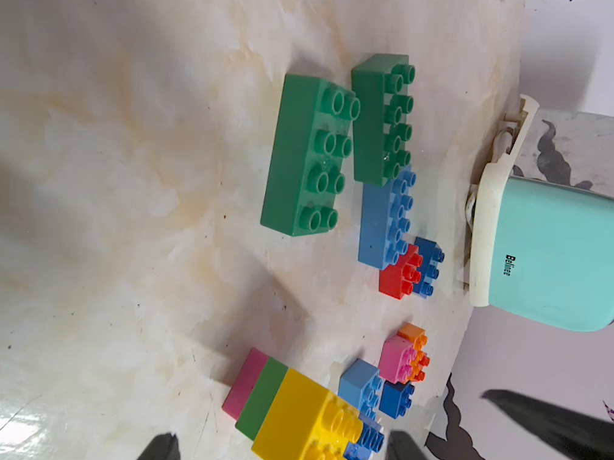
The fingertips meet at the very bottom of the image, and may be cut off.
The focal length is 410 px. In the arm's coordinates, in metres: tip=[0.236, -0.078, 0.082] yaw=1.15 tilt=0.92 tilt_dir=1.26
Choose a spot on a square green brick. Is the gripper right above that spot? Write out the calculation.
Square green brick: pixel (250, 421)
Going straight down, the gripper lands at: (108, 341)
Offset right in the picture: about 0.036 m
Offset up in the picture: about -0.044 m
Picture right, in the arm's axes = (cos(yaw), sin(yaw)) = (cos(1.15), sin(1.15)) = (0.408, 0.913)
Picture up, in the arm's axes = (-sin(yaw), cos(yaw)) = (-0.913, 0.408)
Move = offset right * picture right + offset up * picture up = 0.036 * (0.408, 0.913) + (-0.044) * (-0.913, 0.408) = (0.055, 0.015) m
New position = tip + move = (0.236, -0.078) + (0.055, 0.015) = (0.291, -0.063) m
Length of the move = sqrt(0.055^2 + 0.015^2) = 0.057 m
Lined up (within 0.02 m)? 0.057 >= 0.02, so no
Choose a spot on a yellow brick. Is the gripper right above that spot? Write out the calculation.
Yellow brick: pixel (311, 426)
Going straight down, the gripper lands at: (108, 341)
Offset right in the picture: about 0.041 m
Offset up in the picture: about -0.034 m
Picture right, in the arm's axes = (cos(yaw), sin(yaw)) = (cos(1.15), sin(1.15)) = (0.408, 0.913)
Picture up, in the arm's axes = (-sin(yaw), cos(yaw)) = (-0.913, 0.408)
Move = offset right * picture right + offset up * picture up = 0.041 * (0.408, 0.913) + (-0.034) * (-0.913, 0.408) = (0.048, 0.024) m
New position = tip + move = (0.236, -0.078) + (0.048, 0.024) = (0.284, -0.054) m
Length of the move = sqrt(0.048^2 + 0.024^2) = 0.054 m
Lined up (within 0.02 m)? 0.054 >= 0.02, so no
